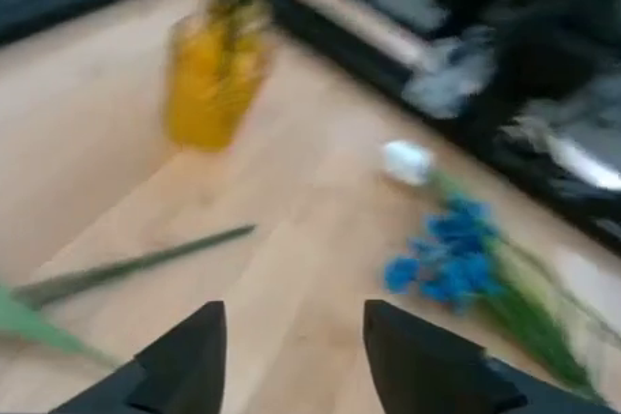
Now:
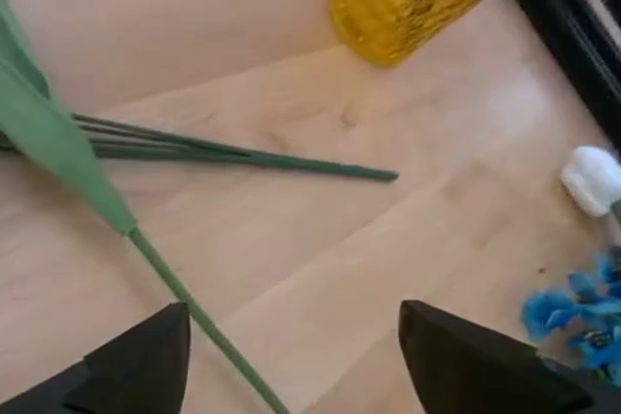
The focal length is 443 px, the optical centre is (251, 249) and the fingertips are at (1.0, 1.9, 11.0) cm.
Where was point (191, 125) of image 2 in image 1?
[95, 258]
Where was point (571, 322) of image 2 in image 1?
[418, 274]
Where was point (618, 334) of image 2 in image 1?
[446, 269]
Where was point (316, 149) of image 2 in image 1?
[190, 233]
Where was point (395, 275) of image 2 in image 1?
[277, 295]
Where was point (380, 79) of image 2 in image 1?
[221, 158]
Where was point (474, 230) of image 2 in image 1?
[327, 237]
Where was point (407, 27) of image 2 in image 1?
[223, 109]
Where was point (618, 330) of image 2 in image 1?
[445, 266]
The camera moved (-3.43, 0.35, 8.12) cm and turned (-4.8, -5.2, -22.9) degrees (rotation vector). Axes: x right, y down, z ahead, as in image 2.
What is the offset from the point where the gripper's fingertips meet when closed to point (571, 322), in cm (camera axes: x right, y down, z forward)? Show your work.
Match in image 1: (418, 274)
Lens distortion: small
With the camera's turn undone = (418, 274) rotated by (4.8, 5.2, 22.9) degrees = (447, 311)
Parallax in x = 447 - 571 = -124 px
Pixels from centre = 447 - 251 = 196 px
Depth = (focal length * move right - pixels from centre * move ahead) / parallax = (443 * (-3.43) - 196 * 8.12) / (-124) = (-1519.49 - 1591.52) / (-124) = -3111.01 / (-124) = 25.1 cm
Right of the camera ≈ 18.4 cm
Down from the camera ≈ 4.2 cm
From the fingertips = (right, down, depth) - fingertips = (18.4, 4.2, 25.1) - (1.0, 1.9, 11.0) = (17.4, 2.3, 14.1) cm
Between the fingers? no
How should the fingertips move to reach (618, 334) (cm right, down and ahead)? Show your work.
Match in image 1: (446, 269)
Lens distortion: small
With the camera's turn undone = (446, 269) rotated by (4.8, 5.2, 22.9) degrees = (476, 318)
Parallax in x = 476 - 618 = -142 px
Pixels from centre = 476 - 251 = 225 px
Depth = (focal length * move right - pixels from centre * move ahead) / parallax = (443 * (-3.43) - 225 * 8.12) / (-142) = (-1519.49 - 1827) / (-142) = -3346.49 / (-142) = 23.6 cm
Right of the camera ≈ 19.9 cm
Down from the camera ≈ 4.6 cm
From the fingertips = (right, down, depth) - fingertips = (19.9, 4.6, 23.6) - (1.0, 1.9, 11.0) = (18.9, 2.7, 12.6) cm
Between the fingers? no
